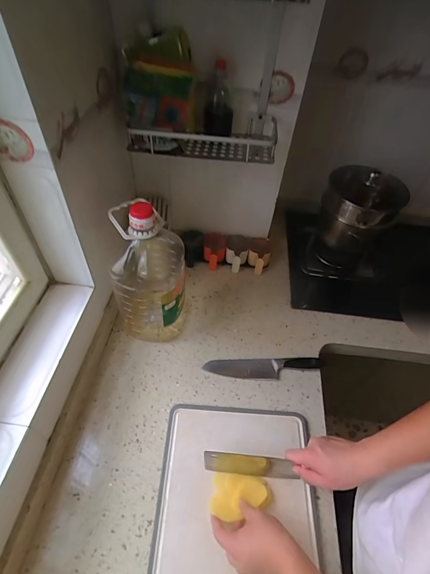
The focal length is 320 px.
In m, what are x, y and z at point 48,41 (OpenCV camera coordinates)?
(-0.317, -0.467, 0.601)

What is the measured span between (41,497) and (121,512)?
13.9cm

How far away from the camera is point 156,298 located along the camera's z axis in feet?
2.139

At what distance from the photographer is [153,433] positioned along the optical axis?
648mm

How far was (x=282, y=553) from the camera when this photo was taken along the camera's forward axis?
420mm

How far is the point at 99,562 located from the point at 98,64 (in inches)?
35.34

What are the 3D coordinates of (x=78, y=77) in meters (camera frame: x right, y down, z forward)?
(-0.276, -0.422, 0.638)

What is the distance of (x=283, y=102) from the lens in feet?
2.264

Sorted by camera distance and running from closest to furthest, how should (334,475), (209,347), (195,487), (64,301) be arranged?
(334,475), (195,487), (64,301), (209,347)

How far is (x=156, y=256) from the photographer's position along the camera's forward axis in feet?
2.504

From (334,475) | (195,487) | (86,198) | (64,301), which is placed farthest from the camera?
(86,198)

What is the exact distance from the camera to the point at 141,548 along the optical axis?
1.746 feet

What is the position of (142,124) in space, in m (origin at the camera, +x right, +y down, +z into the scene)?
(-0.145, -0.324, 0.629)

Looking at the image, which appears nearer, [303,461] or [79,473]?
[303,461]

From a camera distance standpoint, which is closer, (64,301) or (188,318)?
(64,301)

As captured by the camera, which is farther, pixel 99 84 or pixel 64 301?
pixel 64 301

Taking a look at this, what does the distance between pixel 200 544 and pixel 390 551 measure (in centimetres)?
29.1

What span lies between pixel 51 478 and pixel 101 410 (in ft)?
0.467

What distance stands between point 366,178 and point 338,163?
0.404 meters

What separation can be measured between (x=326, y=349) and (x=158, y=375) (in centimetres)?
43.8

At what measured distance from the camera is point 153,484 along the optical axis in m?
0.592

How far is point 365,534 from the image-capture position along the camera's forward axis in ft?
1.605

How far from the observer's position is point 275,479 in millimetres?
587
